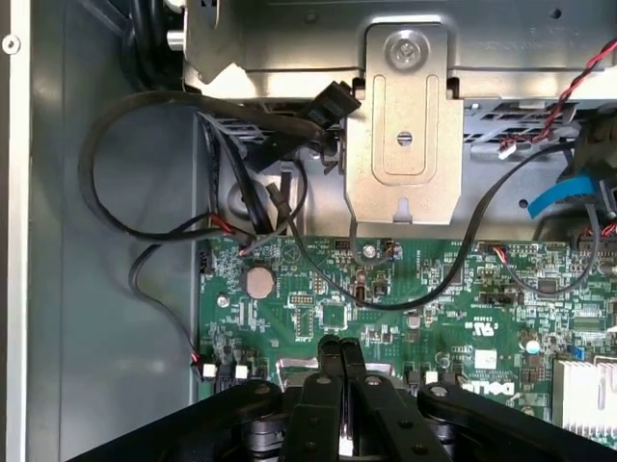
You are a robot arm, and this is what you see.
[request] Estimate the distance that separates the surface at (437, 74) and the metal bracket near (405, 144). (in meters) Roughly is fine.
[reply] approximately 0.03 m
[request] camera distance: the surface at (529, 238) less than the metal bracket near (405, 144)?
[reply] no
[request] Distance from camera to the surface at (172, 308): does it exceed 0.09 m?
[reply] yes
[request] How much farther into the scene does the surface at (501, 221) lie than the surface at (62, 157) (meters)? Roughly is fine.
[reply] approximately 0.12 m
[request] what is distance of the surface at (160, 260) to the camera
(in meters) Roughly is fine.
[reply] approximately 0.20 m
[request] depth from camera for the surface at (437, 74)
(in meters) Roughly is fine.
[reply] approximately 0.16 m
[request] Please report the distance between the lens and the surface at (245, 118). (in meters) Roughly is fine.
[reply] approximately 0.16 m
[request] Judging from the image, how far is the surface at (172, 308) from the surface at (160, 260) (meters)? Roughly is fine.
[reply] approximately 0.03 m
